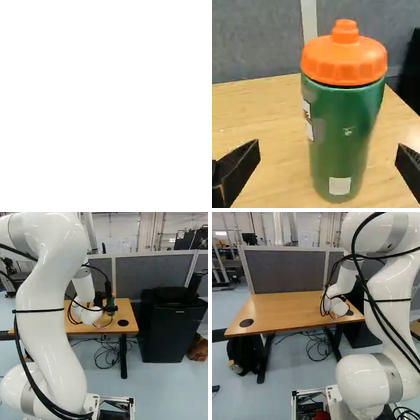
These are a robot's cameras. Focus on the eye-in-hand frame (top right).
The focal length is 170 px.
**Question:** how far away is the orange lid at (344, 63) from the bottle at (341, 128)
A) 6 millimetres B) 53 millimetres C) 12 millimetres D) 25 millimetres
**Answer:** B

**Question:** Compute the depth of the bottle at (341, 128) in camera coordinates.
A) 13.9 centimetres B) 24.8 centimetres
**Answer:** A

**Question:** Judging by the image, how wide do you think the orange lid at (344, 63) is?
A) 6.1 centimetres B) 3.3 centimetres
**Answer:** A

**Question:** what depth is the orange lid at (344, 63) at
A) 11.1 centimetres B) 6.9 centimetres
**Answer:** A

